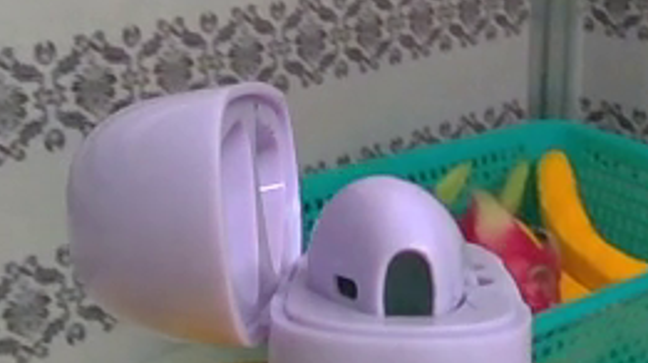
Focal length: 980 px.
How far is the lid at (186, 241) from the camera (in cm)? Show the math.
Physical size ≈ 2.0 cm
Endpoints: (176, 94), (193, 340)
Size in the image = √((193 − 176)² + (340 − 94)²) = 247 px
Distance = focal length × physical size / size in the image = 980 × 2.0 / 247 = 7.9 cm
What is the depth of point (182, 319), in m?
0.077
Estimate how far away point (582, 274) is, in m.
0.693
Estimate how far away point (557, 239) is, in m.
0.721
